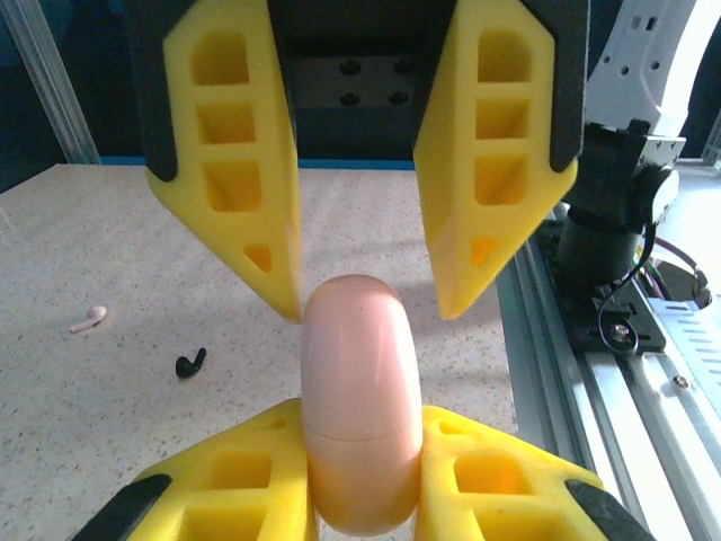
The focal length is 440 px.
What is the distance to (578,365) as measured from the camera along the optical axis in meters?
0.334

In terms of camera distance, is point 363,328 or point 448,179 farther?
point 448,179

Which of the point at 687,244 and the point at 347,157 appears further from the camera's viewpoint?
the point at 347,157

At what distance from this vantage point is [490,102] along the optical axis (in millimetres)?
84

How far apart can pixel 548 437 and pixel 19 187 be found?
78.5 cm

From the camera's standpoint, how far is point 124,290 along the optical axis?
43.7cm

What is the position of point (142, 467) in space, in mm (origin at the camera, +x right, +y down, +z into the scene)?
(-139, 126, 278)

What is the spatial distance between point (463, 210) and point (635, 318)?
34.7 centimetres

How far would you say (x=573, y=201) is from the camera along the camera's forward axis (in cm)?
35.4

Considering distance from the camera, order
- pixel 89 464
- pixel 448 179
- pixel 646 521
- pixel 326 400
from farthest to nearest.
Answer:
pixel 89 464
pixel 646 521
pixel 448 179
pixel 326 400

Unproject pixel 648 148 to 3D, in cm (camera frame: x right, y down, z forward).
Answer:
(20.1, -8.5, 30.4)

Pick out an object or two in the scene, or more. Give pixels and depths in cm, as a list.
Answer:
- pink earbud (89, 321): 39.0 cm
- pink charging case (358, 361): 6.7 cm
- small black earbud (189, 363): 33.8 cm

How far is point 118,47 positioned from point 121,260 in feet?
1.329

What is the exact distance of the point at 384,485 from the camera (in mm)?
66

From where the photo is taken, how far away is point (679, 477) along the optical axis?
258mm

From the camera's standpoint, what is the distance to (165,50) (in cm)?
8.0

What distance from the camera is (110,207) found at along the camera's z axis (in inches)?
23.32

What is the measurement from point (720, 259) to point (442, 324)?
1.001ft
